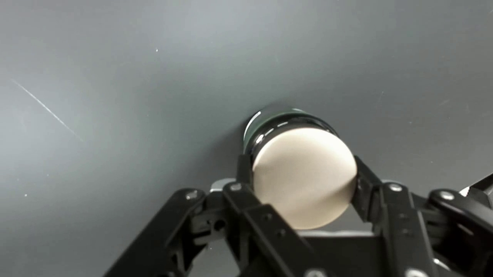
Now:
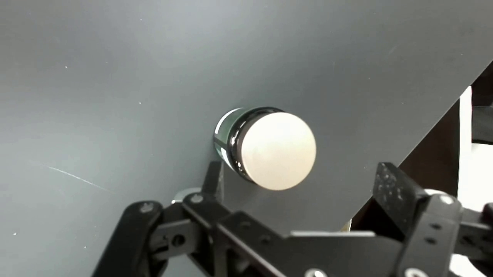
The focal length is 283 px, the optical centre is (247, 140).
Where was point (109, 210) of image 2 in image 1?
[71, 161]
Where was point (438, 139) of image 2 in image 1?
hidden
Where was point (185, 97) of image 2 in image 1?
[211, 65]
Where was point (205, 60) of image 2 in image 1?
[249, 33]
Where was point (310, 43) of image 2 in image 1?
[368, 61]
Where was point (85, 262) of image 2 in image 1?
[19, 213]
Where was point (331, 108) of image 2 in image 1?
[361, 140]
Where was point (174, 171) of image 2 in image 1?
[166, 145]
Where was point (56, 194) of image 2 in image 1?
[12, 119]
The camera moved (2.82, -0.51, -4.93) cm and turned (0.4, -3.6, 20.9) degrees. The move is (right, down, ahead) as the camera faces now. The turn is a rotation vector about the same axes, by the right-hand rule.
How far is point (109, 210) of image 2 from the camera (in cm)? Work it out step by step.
Match in image 1: (71, 161)
Lens distortion: small
Corrected for the turn = (71, 161) rotated by (-0.4, 3.6, -20.9) degrees = (113, 218)
Disparity in y = 218 − 210 = 8 px, too small to triangulate
Depth ≈ 28.0 cm
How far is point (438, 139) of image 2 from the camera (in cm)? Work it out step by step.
Match in image 1: hidden, so can't triangulate
Depth ≈ 76.3 cm
